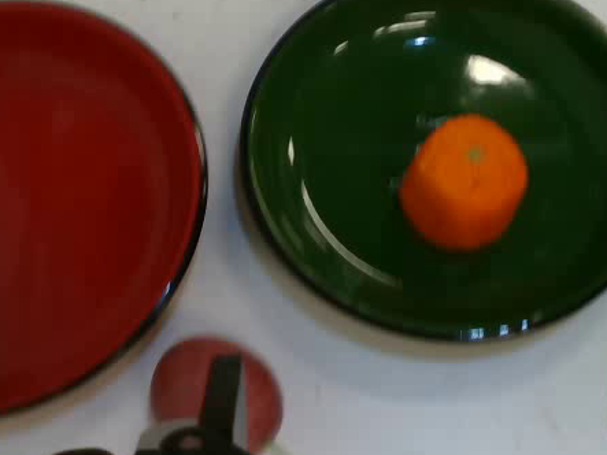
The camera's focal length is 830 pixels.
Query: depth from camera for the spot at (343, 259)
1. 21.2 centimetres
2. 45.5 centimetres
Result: 2
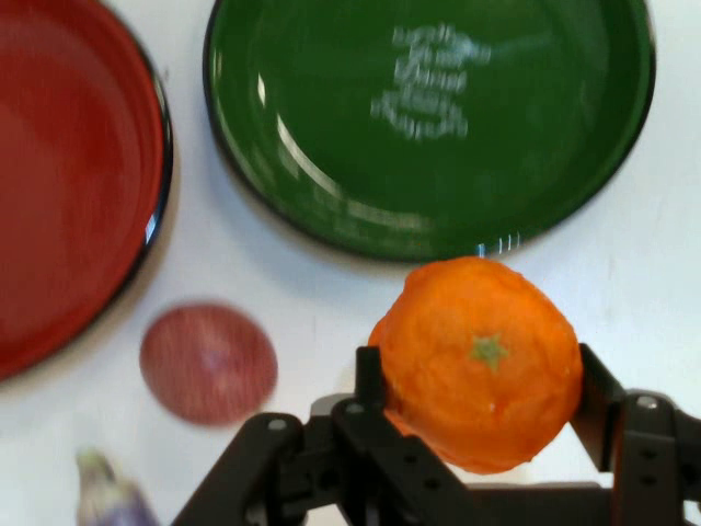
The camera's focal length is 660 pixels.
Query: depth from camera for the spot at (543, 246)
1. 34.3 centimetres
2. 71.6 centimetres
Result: 1
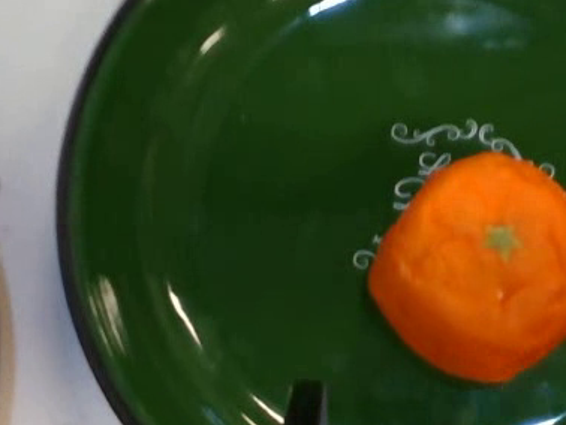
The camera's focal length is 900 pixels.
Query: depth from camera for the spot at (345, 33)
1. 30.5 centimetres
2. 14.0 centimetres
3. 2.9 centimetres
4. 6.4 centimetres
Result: 1
